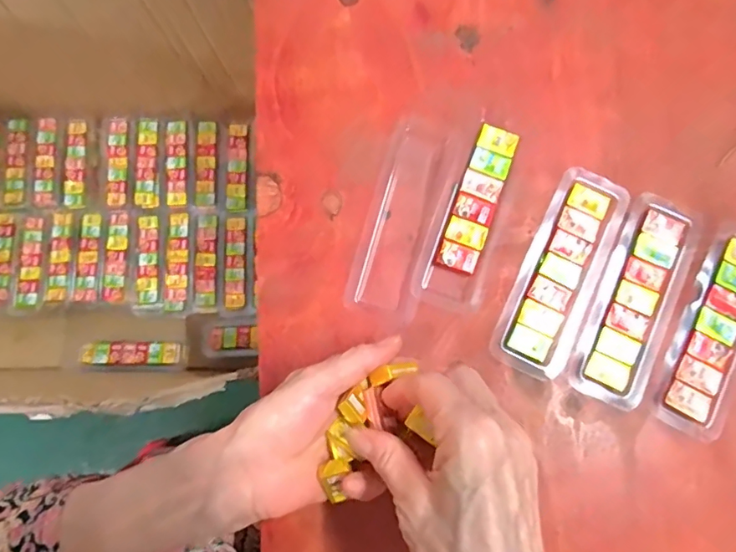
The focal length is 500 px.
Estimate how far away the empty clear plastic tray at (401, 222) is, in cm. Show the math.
Endpoints: (425, 120), (377, 311)
Real span: about 13.0 cm
Apparent span = sqrt((425 - 377)^2 + (311 - 120)^2) = 197 px
Distance from the camera = focal length * real span / apparent span = 500 * 13.0 / 197 = 33.0 cm
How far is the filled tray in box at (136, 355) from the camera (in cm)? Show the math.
Endpoints: (80, 353), (181, 353)
Real span: about 13.3 cm
Apparent span = 181 - 80 = 101 px
Distance from the camera = focal length * real span / apparent span = 500 * 13.3 / 101 = 65.8 cm
